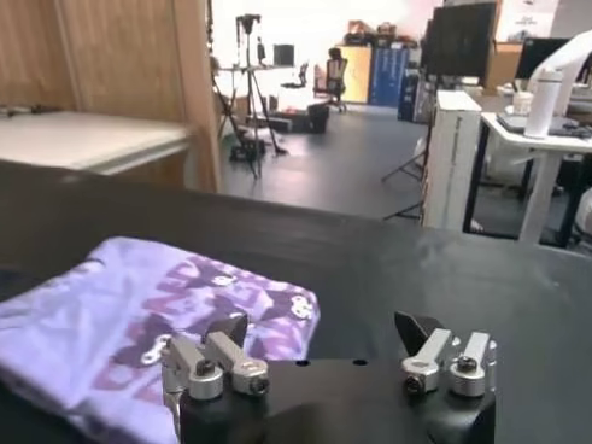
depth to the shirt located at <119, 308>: 338 millimeters
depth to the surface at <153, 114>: 1617 millimeters
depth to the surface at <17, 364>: 293 millimeters
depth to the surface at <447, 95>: 1477 millimeters
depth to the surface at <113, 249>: 456 millimeters
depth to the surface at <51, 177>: 780 millimeters
